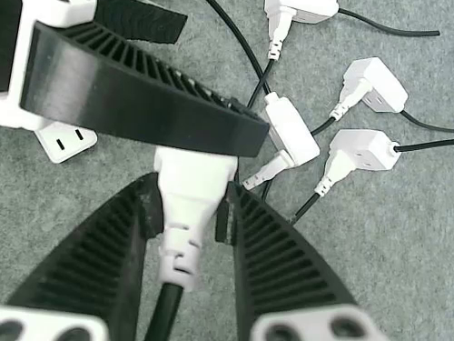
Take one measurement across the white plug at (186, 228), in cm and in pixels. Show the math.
True size ≈ 3.8 cm
Endpoints: (178, 285), (197, 153)
Size in the image = √((197 − 178)² + (285 − 153)²) = 133 px
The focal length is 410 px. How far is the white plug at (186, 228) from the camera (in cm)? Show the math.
Distance from the camera = focal length × true size ÷ size in the image = 410 × 3.8 ÷ 133 = 11.7 cm
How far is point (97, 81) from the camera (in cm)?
9.9
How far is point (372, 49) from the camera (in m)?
0.365
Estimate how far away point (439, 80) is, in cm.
39.4
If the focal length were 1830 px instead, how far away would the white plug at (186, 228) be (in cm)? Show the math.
Distance from the camera = focal length × true size ÷ size in the image = 1830 × 3.8 ÷ 133 = 52.3 cm
